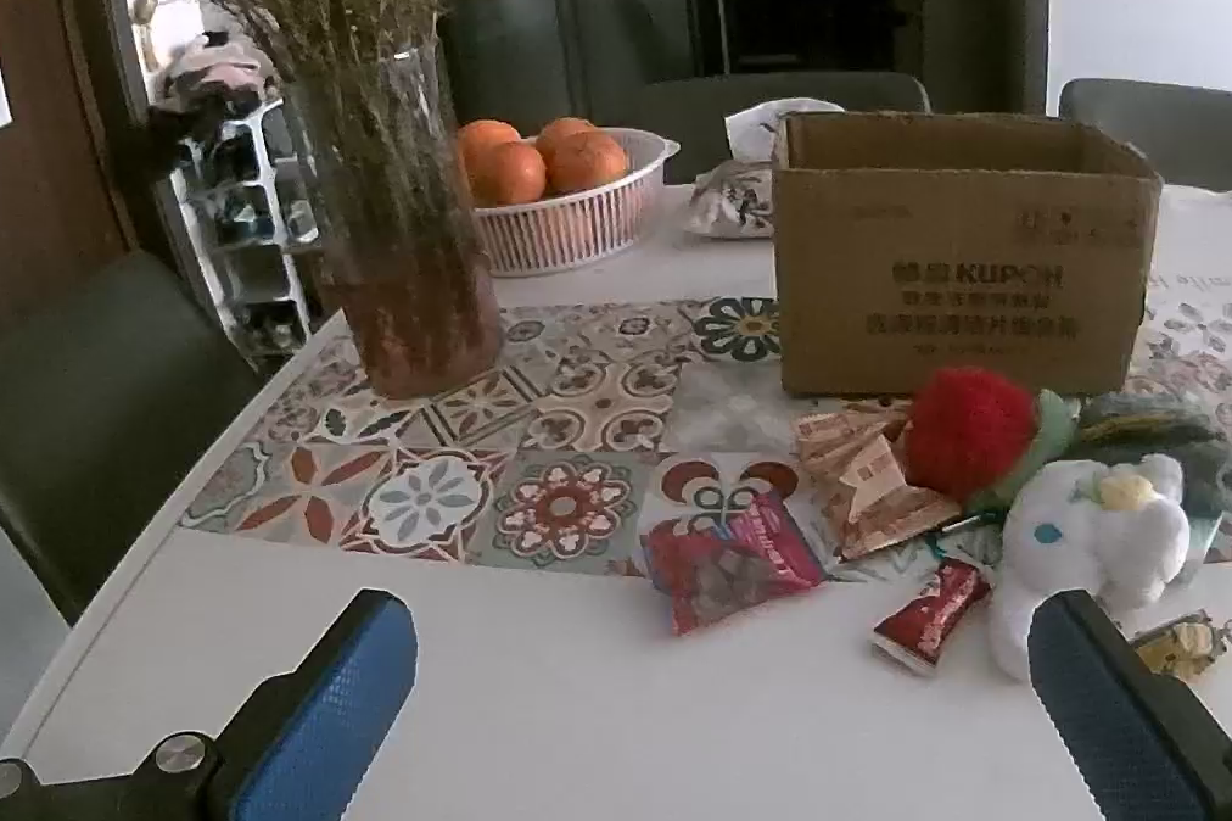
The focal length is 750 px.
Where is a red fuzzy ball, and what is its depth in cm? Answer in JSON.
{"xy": [970, 426], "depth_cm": 36.4}
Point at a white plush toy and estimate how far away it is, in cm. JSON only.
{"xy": [1106, 531], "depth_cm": 29.8}
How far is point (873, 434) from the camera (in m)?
0.396
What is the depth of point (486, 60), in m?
1.712
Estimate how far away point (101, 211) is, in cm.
139.1
